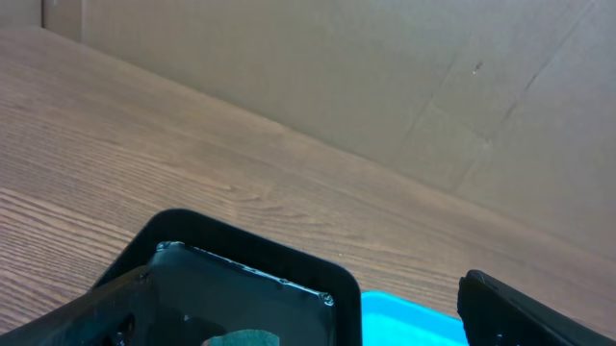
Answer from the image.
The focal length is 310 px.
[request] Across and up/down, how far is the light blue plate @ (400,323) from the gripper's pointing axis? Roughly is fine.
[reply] 4 inches to the right, then 8 inches down
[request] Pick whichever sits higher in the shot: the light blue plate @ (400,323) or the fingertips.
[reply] the fingertips
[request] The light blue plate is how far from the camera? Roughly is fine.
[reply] 12 inches
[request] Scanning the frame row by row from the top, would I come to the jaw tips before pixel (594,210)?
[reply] no
